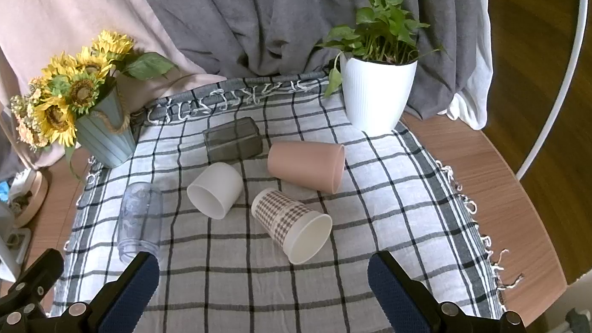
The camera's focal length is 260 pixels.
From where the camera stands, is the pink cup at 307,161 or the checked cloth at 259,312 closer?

the checked cloth

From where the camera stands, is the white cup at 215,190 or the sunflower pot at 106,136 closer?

the white cup

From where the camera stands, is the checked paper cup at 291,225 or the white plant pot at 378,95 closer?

the checked paper cup

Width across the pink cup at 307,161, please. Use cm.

around 6.7 cm

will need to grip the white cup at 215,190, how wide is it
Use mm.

around 86 mm

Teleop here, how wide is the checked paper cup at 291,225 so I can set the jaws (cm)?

around 5.9 cm

